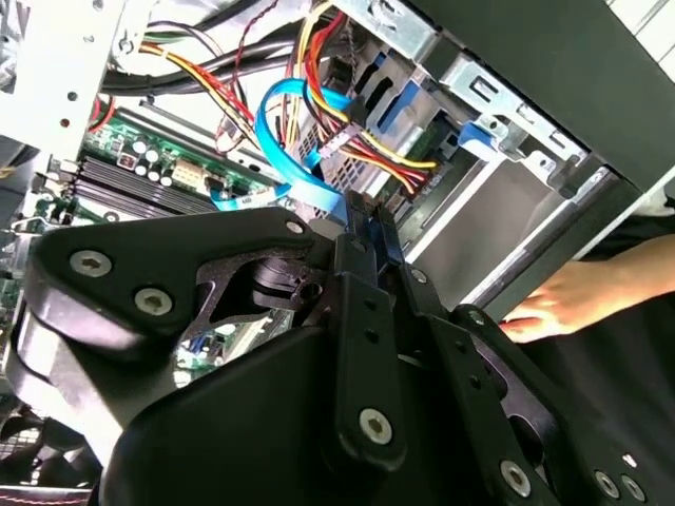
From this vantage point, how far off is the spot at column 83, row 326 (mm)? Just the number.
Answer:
66
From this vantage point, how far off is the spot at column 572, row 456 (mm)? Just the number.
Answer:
85
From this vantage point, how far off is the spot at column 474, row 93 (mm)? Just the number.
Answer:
152
